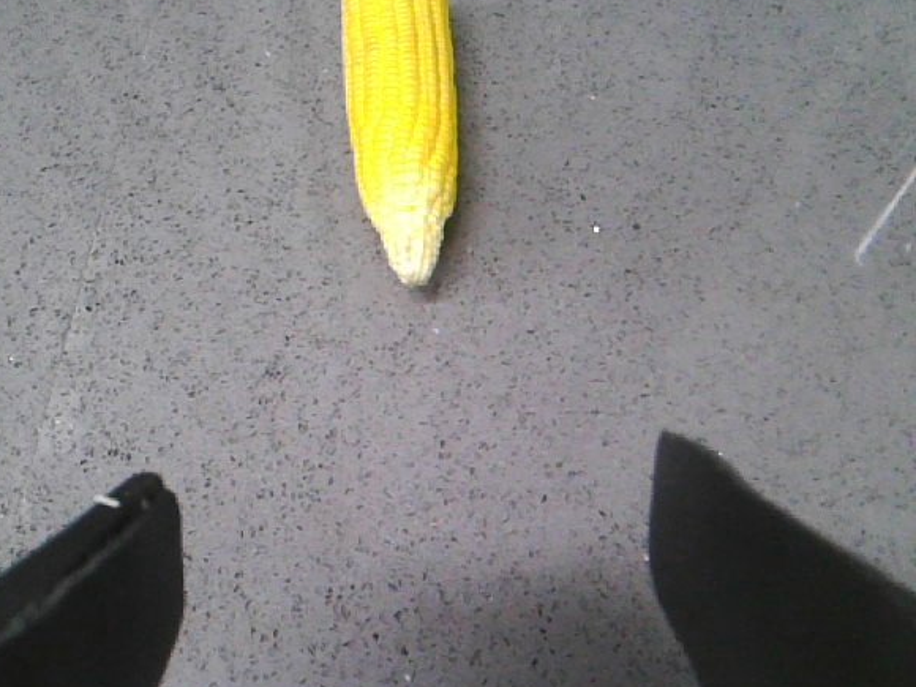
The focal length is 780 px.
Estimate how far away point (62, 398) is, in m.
0.299
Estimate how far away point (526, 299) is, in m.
0.322
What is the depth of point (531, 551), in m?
0.268
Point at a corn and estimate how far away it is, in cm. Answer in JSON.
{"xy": [398, 37], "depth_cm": 33.9}
